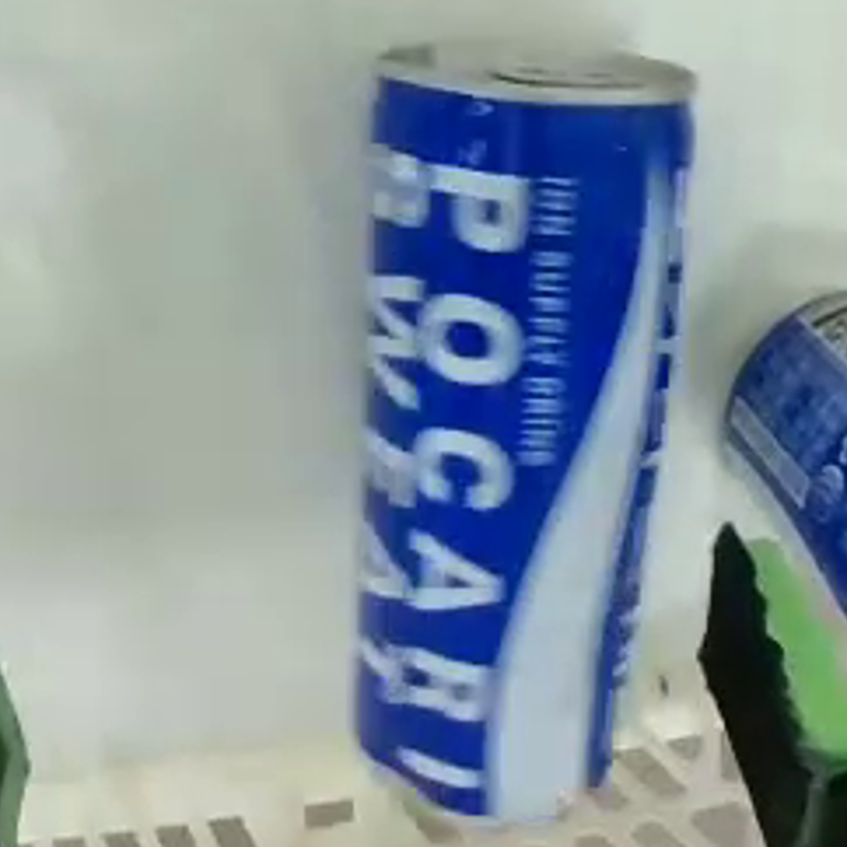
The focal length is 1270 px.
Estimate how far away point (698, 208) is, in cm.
23.1
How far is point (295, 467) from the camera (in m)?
0.247
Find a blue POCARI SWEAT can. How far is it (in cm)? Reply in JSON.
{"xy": [530, 176], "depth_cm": 17.6}
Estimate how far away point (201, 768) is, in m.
0.266
